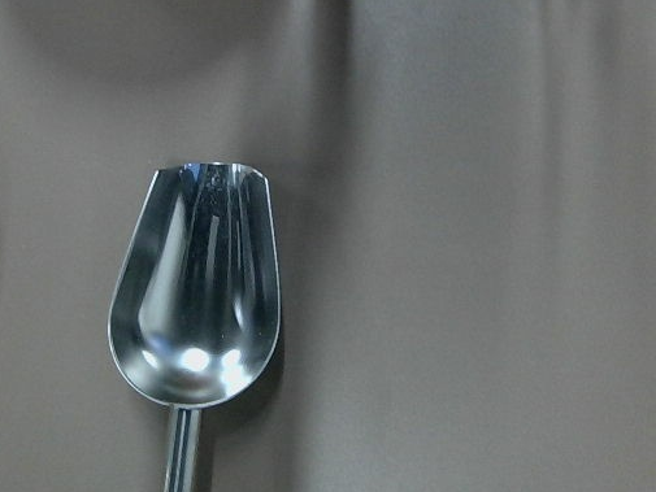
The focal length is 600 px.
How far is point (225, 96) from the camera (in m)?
0.382
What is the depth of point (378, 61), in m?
0.373
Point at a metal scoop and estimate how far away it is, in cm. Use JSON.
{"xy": [194, 319], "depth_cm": 34.4}
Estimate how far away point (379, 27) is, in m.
0.375
